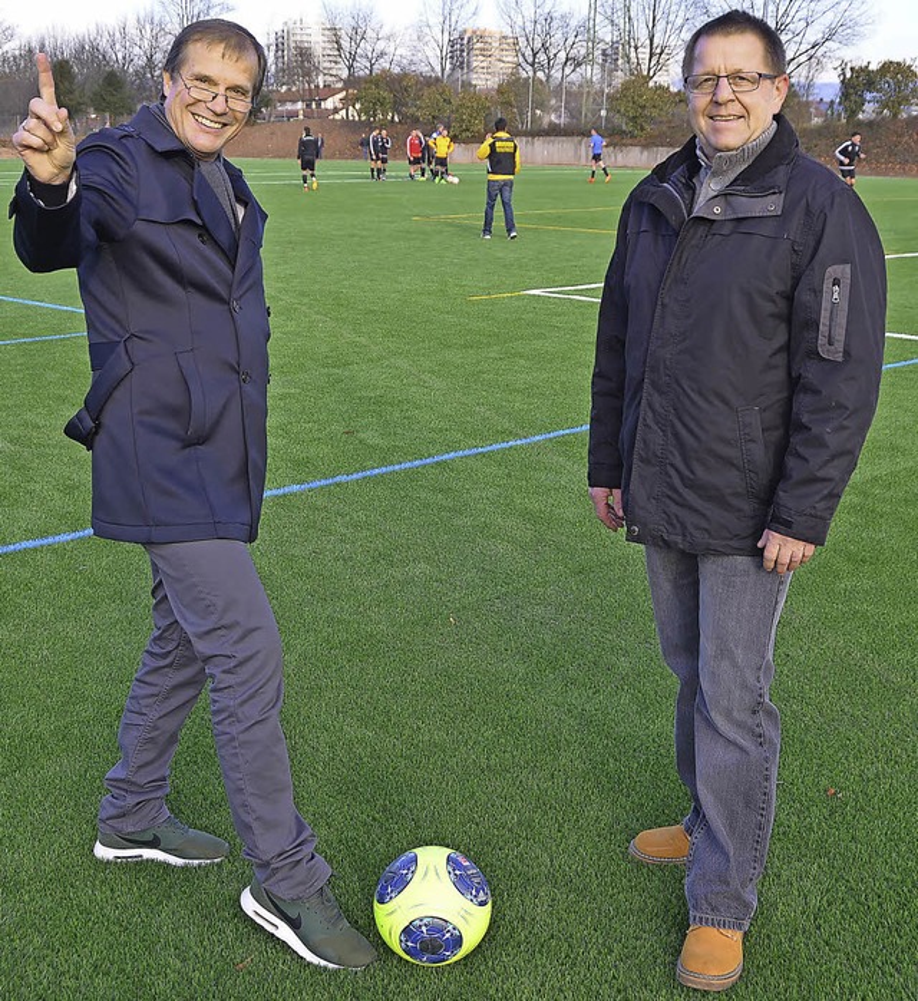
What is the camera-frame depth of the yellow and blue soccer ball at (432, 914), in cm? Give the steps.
Edge pixels: (432, 846), (432, 967)
True size parallel to the image plane ≈ 29.9 cm
Size in the image = 967 - 846 = 121 px
Focal length ≈ 1070 px
Distance = focal length · true size / size in the image = 1070 · 29.9 / 121 = 264.4 cm
